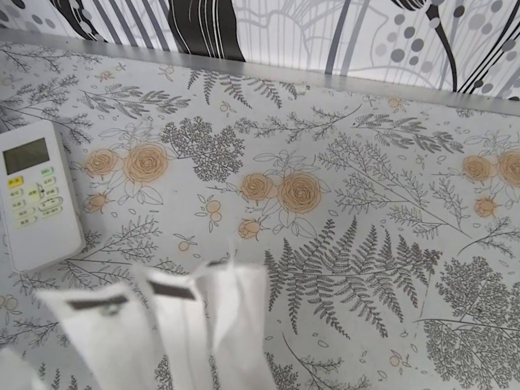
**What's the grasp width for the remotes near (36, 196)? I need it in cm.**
Around 5.9 centimeters.

